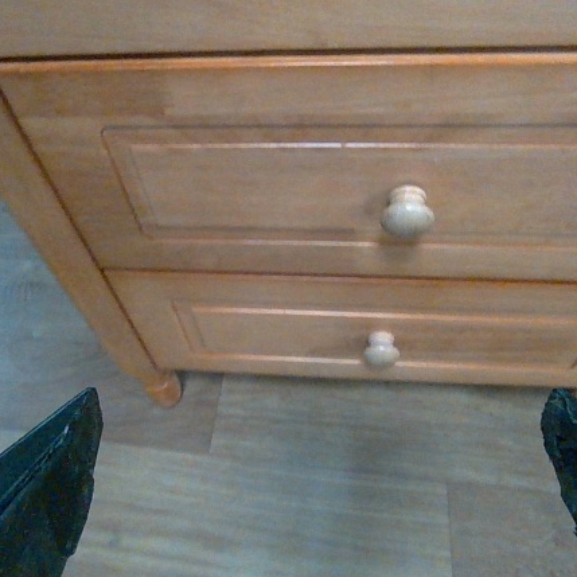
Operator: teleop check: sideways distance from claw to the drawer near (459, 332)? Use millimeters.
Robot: Right 124 millimeters
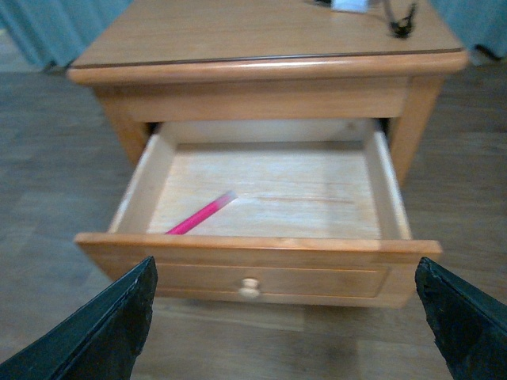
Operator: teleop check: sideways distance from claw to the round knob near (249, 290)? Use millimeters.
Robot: Left 14 millimeters
